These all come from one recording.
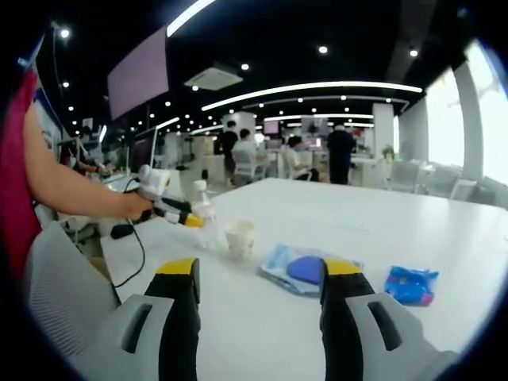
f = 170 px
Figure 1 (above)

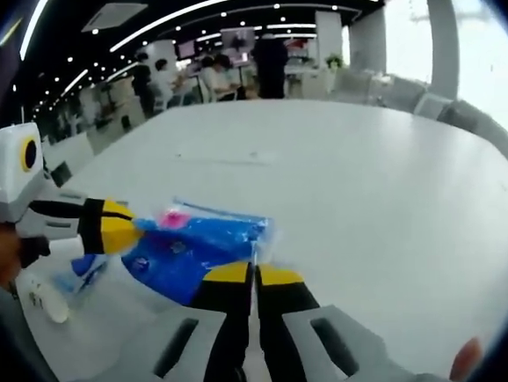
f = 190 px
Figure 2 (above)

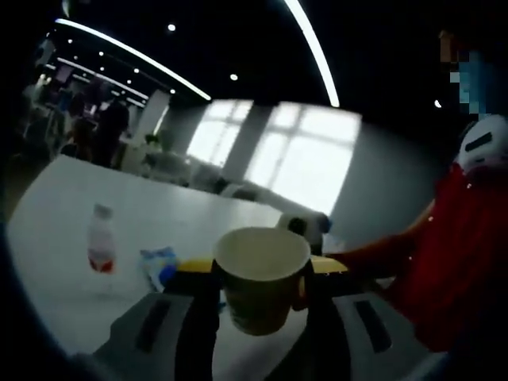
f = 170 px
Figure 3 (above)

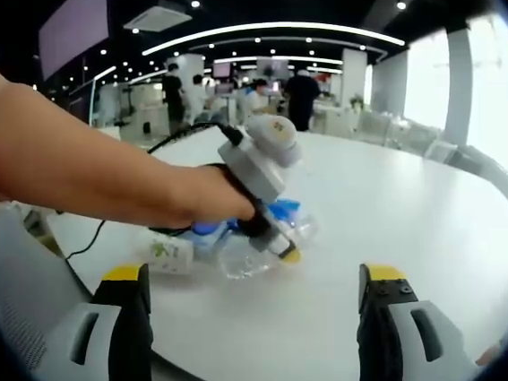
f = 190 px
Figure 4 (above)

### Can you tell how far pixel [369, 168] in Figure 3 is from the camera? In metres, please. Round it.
2.1 metres

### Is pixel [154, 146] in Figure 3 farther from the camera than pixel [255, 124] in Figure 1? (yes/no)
no

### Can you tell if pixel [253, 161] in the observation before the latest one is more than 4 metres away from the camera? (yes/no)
no

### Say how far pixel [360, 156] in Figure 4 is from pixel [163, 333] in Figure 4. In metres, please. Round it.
0.9 metres

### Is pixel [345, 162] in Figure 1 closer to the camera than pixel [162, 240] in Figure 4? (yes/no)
no

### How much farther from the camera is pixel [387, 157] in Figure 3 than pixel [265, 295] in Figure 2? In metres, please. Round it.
1.9 metres

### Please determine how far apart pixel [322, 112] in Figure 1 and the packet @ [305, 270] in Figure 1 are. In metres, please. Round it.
6.2 metres

